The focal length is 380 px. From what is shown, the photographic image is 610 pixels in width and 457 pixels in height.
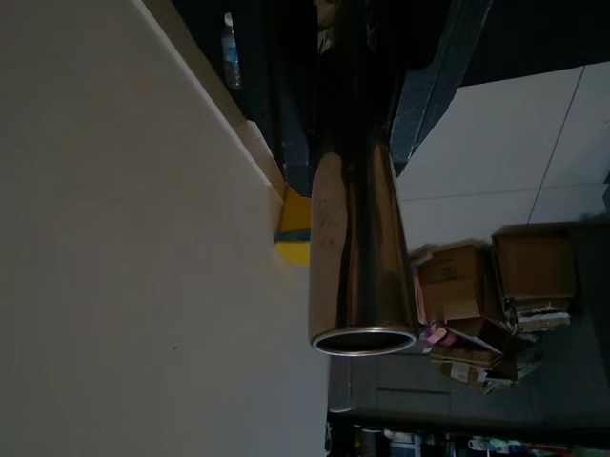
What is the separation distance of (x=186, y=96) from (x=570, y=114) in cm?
106.0

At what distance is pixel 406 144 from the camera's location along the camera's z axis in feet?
0.242

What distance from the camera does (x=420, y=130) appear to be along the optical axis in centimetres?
7.1

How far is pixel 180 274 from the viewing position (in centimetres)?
84.8

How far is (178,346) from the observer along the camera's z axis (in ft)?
2.709

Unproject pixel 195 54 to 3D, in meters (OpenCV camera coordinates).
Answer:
(-0.276, -0.454, 0.942)

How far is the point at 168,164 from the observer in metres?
0.842

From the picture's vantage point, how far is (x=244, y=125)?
115.1cm

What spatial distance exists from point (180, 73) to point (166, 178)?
0.272m

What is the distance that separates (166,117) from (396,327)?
0.895 metres

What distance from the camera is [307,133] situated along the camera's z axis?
2.97 inches

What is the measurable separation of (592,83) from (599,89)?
0.108 feet

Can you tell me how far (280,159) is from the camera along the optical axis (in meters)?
0.081

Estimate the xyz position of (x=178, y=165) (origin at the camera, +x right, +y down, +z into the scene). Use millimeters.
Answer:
(-295, -161, 873)

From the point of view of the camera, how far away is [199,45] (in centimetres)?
94.6

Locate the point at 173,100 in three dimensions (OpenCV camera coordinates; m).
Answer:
(-0.307, -0.313, 0.874)
